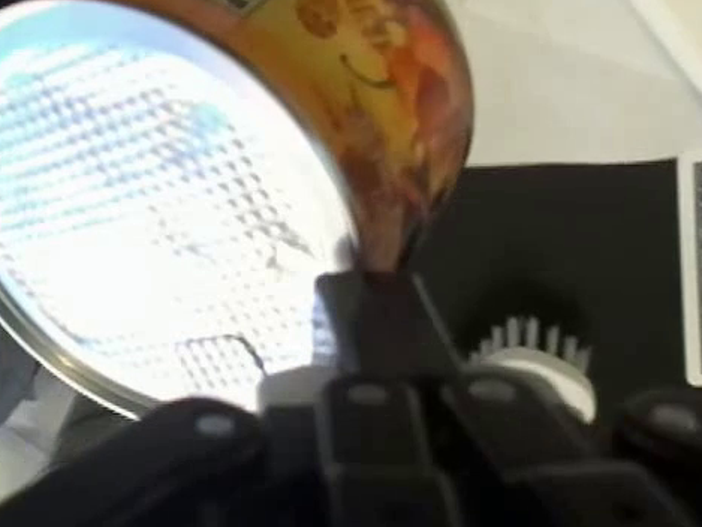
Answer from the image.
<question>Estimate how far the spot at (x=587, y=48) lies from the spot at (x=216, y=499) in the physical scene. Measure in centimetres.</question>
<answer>Around 24.6 cm.</answer>
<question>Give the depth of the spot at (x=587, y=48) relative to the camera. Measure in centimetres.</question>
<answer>Around 33.1 cm.</answer>
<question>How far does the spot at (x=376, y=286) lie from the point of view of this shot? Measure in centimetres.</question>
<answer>Around 16.2 cm.</answer>
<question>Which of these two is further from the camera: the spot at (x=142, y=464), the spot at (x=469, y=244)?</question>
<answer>The spot at (x=469, y=244).</answer>
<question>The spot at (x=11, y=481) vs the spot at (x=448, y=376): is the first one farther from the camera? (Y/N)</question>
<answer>Y.</answer>
